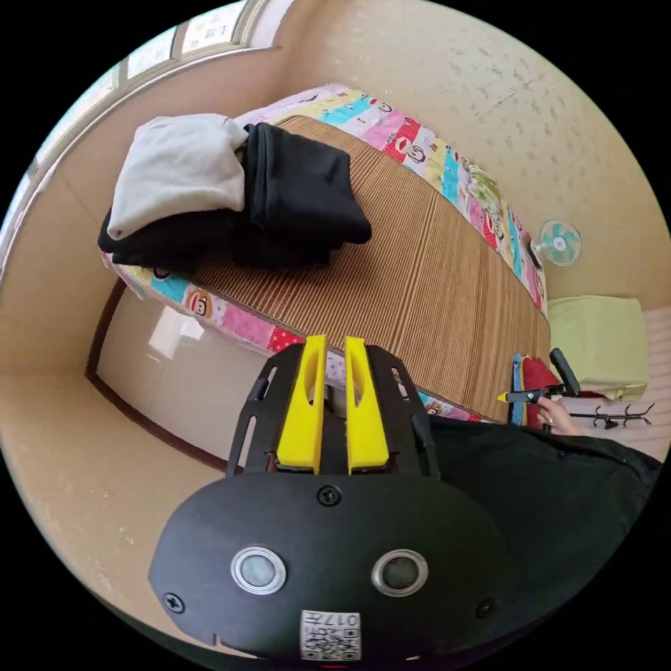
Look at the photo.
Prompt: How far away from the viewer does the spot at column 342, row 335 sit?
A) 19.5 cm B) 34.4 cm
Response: B) 34.4 cm

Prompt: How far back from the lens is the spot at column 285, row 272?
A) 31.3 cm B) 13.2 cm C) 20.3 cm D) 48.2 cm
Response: A) 31.3 cm

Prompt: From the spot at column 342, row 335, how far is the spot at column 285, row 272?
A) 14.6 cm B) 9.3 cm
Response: A) 14.6 cm

